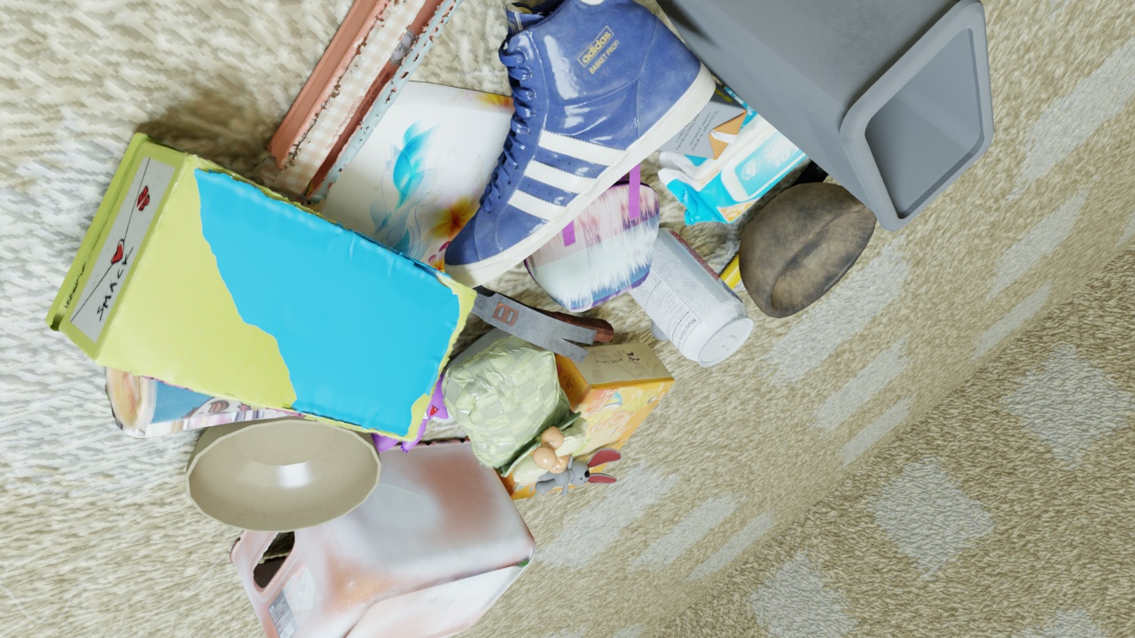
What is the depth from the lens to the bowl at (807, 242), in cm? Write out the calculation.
Edges: (750, 297), (853, 195)
Real span across the view ≈ 16.1 cm
Span in the image = √((853 - 750)² + (297 - 195)²) = 145 px
Focal length ≈ 810 px
Distance from the camera = focal length · real span / span in the image = 810 · 16.1 / 145 = 89.9 cm
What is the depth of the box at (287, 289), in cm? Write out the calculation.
Edges: (83, 237), (431, 397)
Real span across the view ≈ 23.5 cm
Span in the image = √((431 - 83)² + (397 - 237)²) = 383 px
Distance from the camera = focal length · real span / span in the image = 810 · 23.5 / 383 = 49.7 cm
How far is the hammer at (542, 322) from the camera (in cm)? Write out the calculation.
Edges: (473, 304), (608, 341)
Real span across the view ≈ 12.8 cm
Span in the image = √((608 - 473)² + (341 - 304)²) = 140 px
Distance from the camera = focal length · real span / span in the image = 810 · 12.8 / 140 = 74.1 cm
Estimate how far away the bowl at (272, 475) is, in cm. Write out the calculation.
Edges: (187, 486), (379, 465)
Real span across the view ≈ 16.2 cm
Span in the image = √((379 - 187)² + (486 - 465)²) = 193 px
Distance from the camera = focal length · real span / span in the image = 810 · 16.2 / 193 = 68.0 cm
